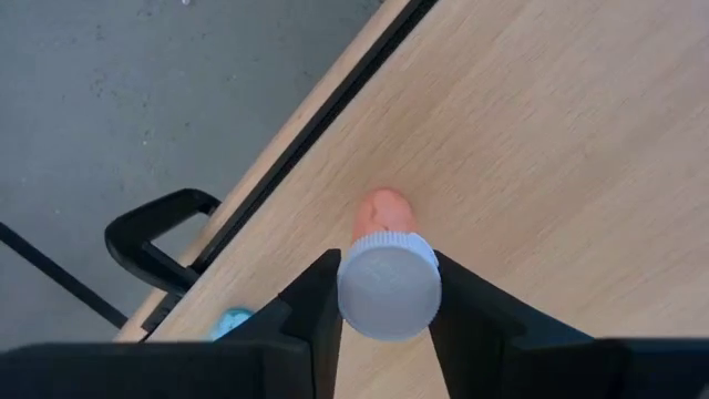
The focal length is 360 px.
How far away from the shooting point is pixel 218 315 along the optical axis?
6.48 inches

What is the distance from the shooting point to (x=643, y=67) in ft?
0.399

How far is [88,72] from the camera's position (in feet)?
3.773

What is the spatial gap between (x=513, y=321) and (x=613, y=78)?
0.355 feet

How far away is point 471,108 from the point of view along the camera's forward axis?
0.131 metres

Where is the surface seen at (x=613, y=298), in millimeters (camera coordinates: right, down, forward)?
(105, 39, 146)

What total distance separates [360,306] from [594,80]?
114 mm

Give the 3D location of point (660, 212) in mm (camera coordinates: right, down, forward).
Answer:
(115, 4, 134)

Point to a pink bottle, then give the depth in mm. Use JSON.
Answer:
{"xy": [387, 278], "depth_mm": 82}

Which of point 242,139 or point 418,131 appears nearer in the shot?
point 418,131

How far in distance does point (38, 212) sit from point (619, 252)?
174.8cm

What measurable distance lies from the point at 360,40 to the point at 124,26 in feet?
3.929

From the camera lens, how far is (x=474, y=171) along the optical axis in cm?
13.7

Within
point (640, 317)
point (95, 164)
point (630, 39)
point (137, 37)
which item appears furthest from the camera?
point (95, 164)

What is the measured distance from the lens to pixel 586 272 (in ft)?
0.471

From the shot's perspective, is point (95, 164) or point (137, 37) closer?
point (137, 37)

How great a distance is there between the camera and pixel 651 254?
0.139 metres

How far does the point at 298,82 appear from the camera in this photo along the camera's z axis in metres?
1.089
